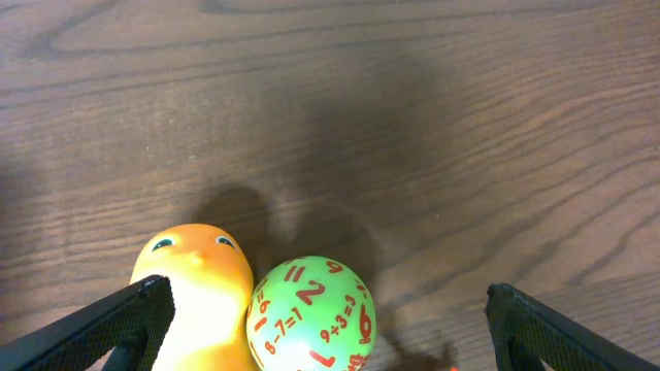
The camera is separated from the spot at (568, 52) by 25.0cm.
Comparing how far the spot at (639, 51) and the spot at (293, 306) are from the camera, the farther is the spot at (639, 51).
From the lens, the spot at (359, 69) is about 24.8cm away.
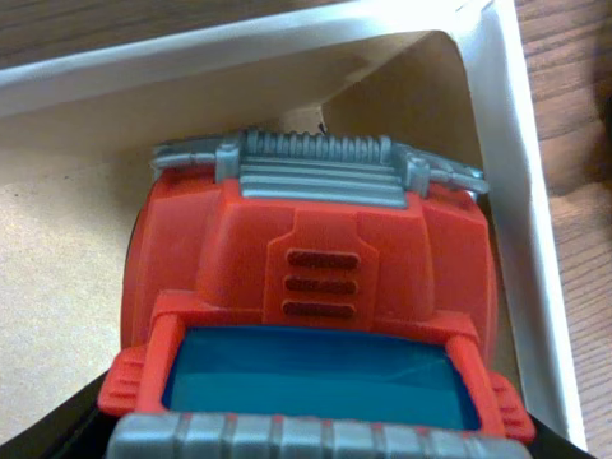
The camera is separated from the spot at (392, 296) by 6.5cm.
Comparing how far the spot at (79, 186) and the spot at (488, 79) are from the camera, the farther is the spot at (79, 186).
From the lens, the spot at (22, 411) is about 14.9cm away.
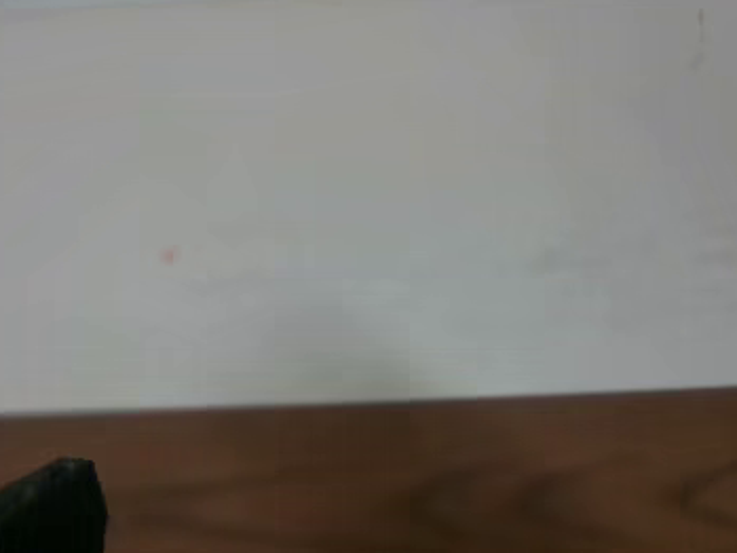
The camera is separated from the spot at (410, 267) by 51.6cm.
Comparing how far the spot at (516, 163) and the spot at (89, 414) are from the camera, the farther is the spot at (89, 414).
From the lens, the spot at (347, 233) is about 50.1cm away.
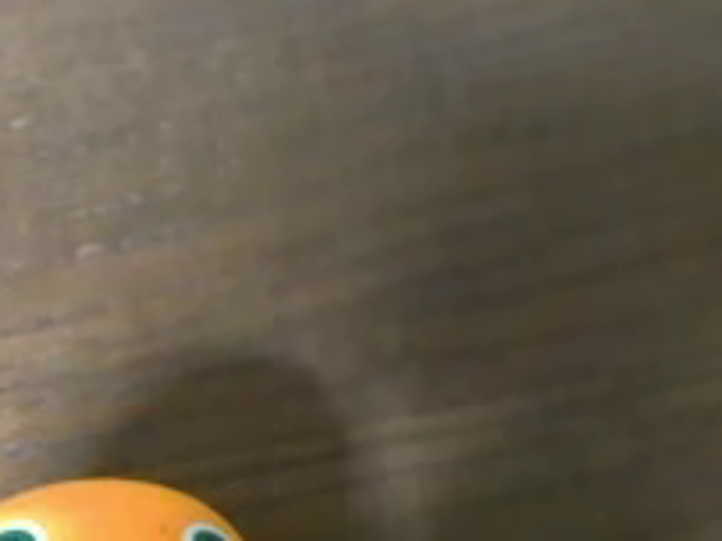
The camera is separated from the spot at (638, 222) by 23.0cm.
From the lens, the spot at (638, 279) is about 22.6cm away.
